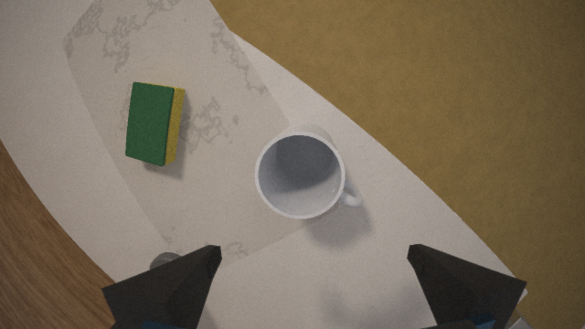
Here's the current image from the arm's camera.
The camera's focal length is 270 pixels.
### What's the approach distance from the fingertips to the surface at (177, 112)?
Around 201 mm

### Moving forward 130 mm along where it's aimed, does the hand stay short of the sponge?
Yep

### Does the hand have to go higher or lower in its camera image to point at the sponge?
Up

